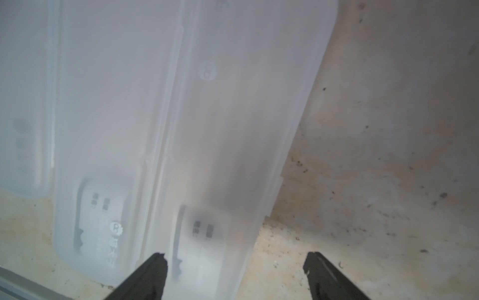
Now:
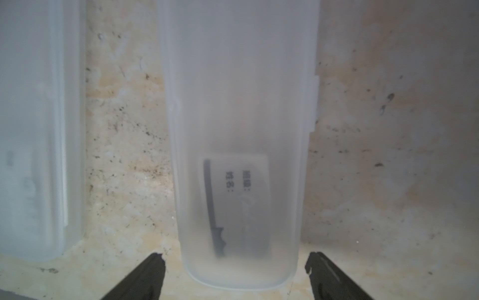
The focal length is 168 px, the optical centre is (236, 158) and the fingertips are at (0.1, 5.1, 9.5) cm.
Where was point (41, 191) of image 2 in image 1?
[125, 232]
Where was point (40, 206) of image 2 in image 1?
[122, 243]
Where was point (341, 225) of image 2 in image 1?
[381, 296]
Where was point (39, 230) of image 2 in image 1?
[117, 261]
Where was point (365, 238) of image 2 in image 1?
out of view
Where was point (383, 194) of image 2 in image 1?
[425, 276]
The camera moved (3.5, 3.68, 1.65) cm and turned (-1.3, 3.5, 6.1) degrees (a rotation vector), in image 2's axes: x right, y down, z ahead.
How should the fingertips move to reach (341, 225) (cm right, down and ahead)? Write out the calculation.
In image 1: (381, 296)
Lens distortion: small, but non-square pixels can throw off triangulation
Estimated depth ≈ 11.1 cm
Right of the camera ≈ 7.0 cm
Down from the camera ≈ 4.1 cm
Offset = (right, down, depth) - fingertips = (7.0, 4.1, 11.1) - (0.1, 5.1, 9.5) = (6.9, -1.0, 1.6) cm
Is that point where the fingertips would close? no
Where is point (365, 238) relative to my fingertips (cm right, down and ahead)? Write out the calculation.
In image 1: out of view, so can't triangulate
Estimated depth ≈ 11.2 cm
Right of the camera ≈ 8.6 cm
Down from the camera ≈ 5.0 cm
Offset = (right, down, depth) - fingertips = (8.6, 5.0, 11.2) - (0.1, 5.1, 9.5) = (8.5, -0.1, 1.7) cm
Is that point where the fingertips would close? no
